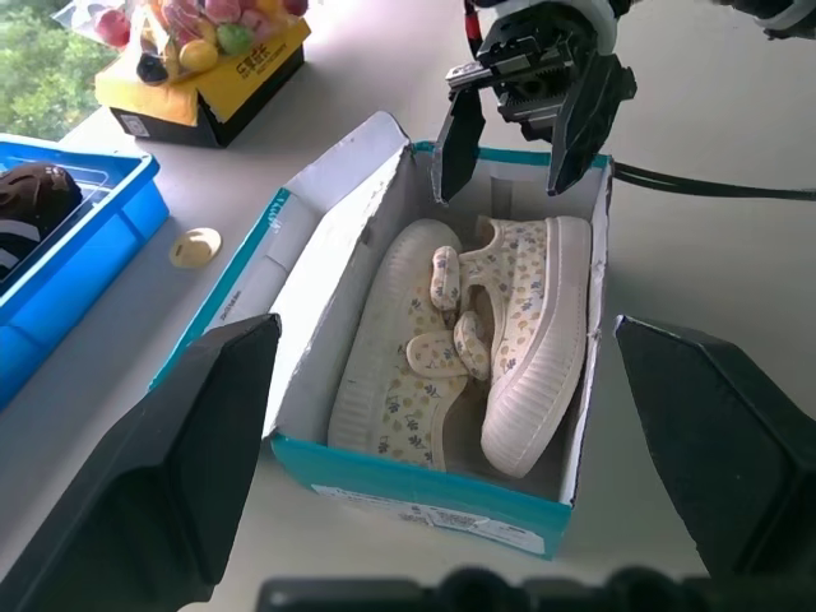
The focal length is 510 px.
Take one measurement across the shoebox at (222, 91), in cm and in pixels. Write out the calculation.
Actual size ≈ 18.1 cm
Edges: (114, 115), (290, 77)
Apparent size = √((290 - 114)² + (115 - 77)²) = 180 px
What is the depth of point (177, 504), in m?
0.063
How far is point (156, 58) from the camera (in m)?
0.423
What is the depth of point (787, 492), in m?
0.060
